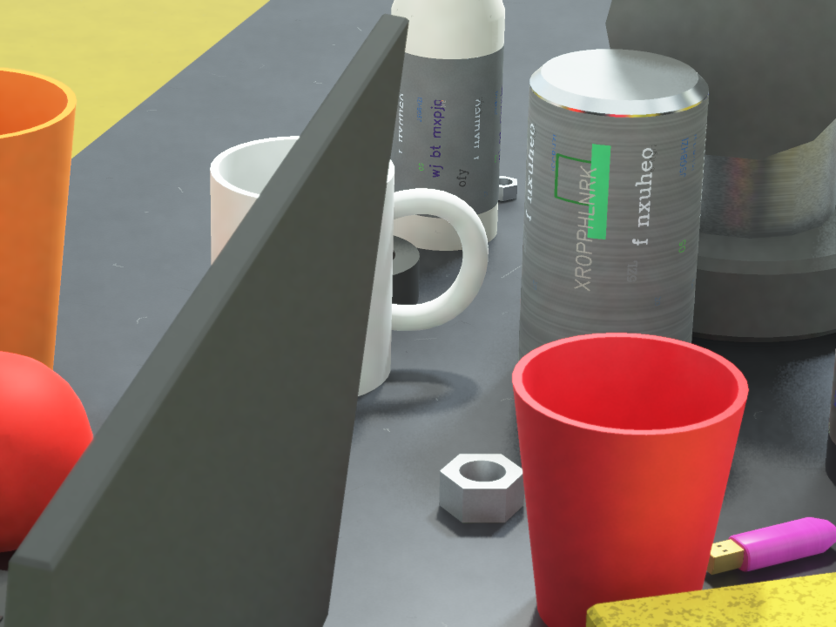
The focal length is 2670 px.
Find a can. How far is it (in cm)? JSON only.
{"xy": [611, 197], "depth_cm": 96.6}
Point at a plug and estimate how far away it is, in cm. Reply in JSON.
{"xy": [772, 545], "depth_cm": 89.0}
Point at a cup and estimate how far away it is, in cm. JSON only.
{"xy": [623, 482], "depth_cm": 81.0}
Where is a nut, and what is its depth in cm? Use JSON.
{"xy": [482, 488], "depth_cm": 91.3}
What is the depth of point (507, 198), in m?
1.19
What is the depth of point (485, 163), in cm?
113.2
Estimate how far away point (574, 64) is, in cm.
99.0
